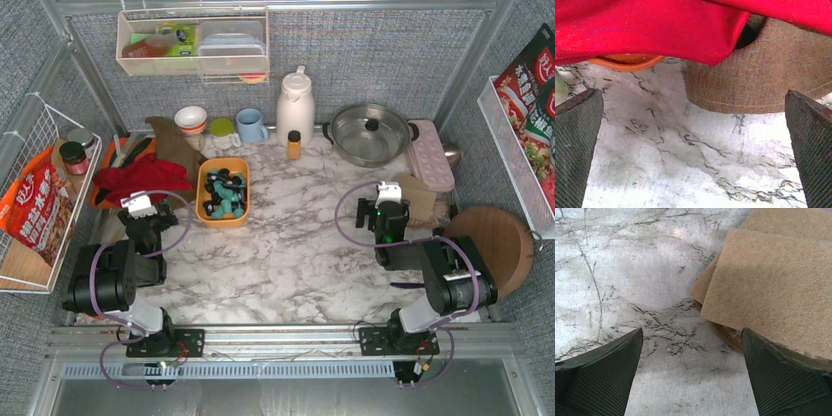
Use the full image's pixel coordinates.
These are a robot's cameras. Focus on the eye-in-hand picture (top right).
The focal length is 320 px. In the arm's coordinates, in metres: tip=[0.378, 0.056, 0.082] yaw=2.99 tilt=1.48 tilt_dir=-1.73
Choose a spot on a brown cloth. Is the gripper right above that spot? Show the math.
Brown cloth: pixel (799, 56)
Going straight down, the gripper lands at: (682, 150)
Offset right in the picture ≈ 0.088 m
Offset up in the picture ≈ 0.070 m
Picture right, in the arm's axes = (cos(yaw), sin(yaw)) = (cos(2.99), sin(2.99)) = (-0.989, 0.151)
Picture up, in the arm's axes = (-sin(yaw), cos(yaw)) = (-0.151, -0.989)
Move = offset right · picture right + offset up · picture up = 0.088 · (-0.989, 0.151) + 0.070 · (-0.151, -0.989) = (-0.098, -0.056) m
New position = tip + move = (0.378, 0.056) + (-0.098, -0.056) = (0.280, 0.000) m
Distance to move = √((-0.098)² + (-0.056)²) = 0.113 m
Lined up (within 0.02 m)? 0.113 ≥ 0.02, so no
